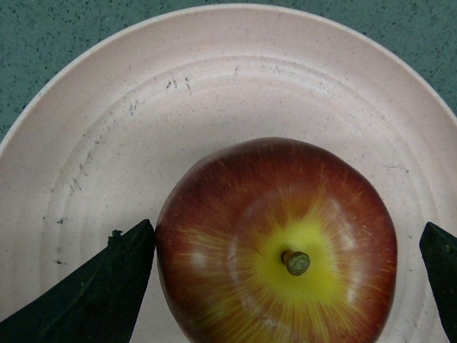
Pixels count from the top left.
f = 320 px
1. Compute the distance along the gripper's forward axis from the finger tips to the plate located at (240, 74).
0.090 m
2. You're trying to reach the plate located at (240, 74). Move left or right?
left
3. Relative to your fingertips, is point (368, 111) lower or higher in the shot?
higher
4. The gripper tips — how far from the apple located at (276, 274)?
0.022 m
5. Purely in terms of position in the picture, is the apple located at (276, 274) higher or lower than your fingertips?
lower
